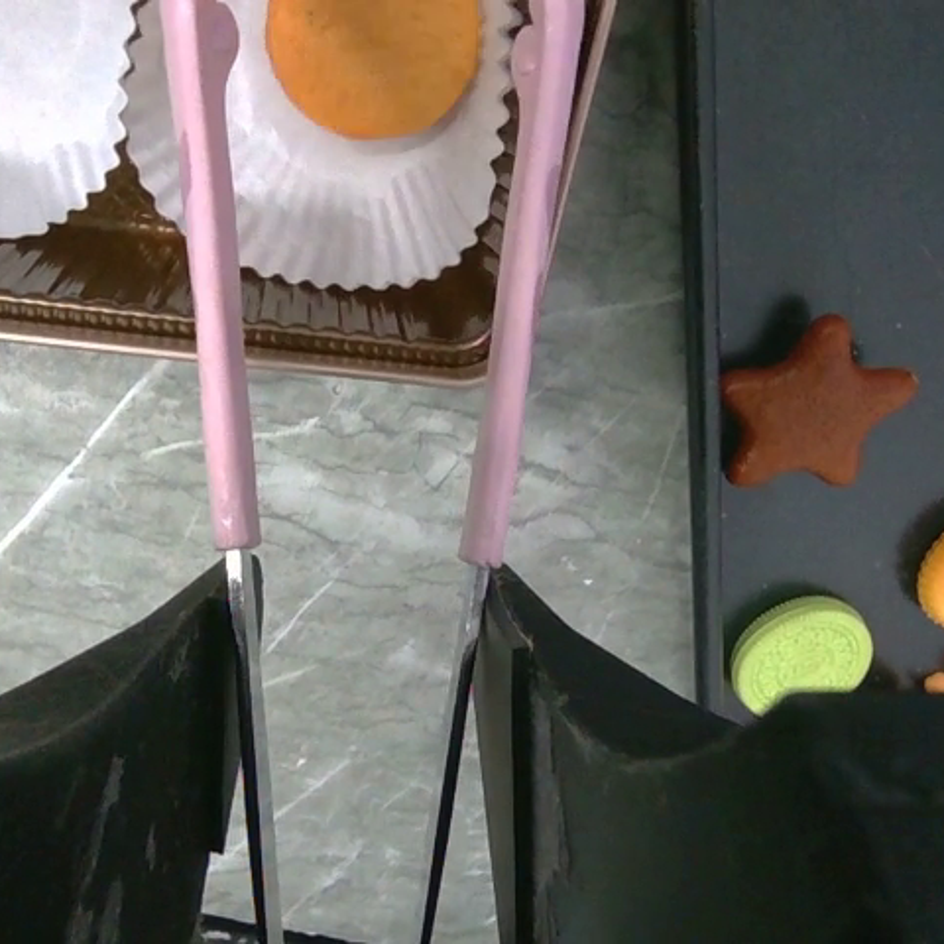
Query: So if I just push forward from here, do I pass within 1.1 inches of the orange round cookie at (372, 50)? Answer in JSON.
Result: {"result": false}
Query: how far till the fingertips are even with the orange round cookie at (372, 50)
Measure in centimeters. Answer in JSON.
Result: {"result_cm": 9.5}
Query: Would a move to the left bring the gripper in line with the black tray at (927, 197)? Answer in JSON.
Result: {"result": false}
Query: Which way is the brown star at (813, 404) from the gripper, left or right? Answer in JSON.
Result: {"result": "right"}
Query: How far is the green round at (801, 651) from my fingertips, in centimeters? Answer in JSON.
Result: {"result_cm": 17.7}
